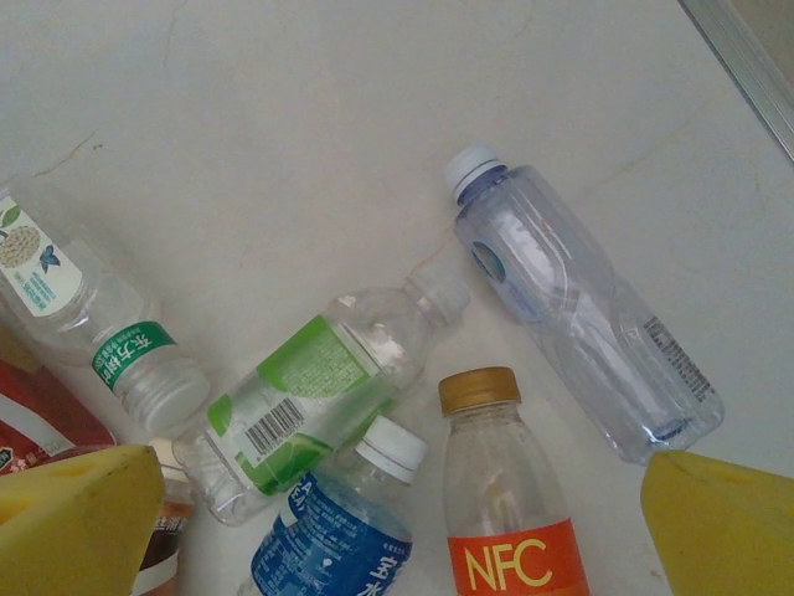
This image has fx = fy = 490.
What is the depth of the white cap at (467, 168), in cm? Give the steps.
Physical span ≈ 3.0 cm
Edge pixels: (448, 184), (493, 150)
Span in the image = √((493 - 448)² + (184 - 150)²) = 56 px
Distance from the camera = focal length · physical span / span in the image = 490 · 3.0 / 56 = 26.2 cm
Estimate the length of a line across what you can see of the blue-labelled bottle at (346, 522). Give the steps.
Physical span ≈ 6.3 cm
Edge pixels: (292, 490), (408, 558)
Span in the image = √((408 - 292)² + (558 - 490)²) = 134 px
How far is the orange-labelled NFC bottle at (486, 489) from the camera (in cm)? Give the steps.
Physical span ≈ 5.4 cm
Edge pixels: (442, 497), (556, 478)
Span in the image = √((556 - 442)² + (497 - 478)²) = 116 px
Distance from the camera = focal length · physical span / span in the image = 490 · 5.4 / 116 = 22.8 cm
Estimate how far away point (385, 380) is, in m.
0.23
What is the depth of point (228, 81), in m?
0.34
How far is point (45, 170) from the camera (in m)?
0.33
